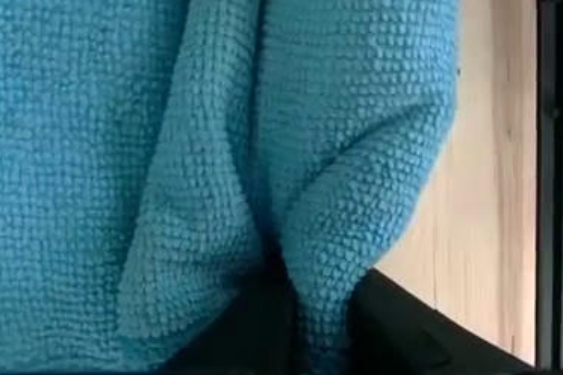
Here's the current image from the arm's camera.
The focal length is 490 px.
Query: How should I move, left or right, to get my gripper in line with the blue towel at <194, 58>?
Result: left
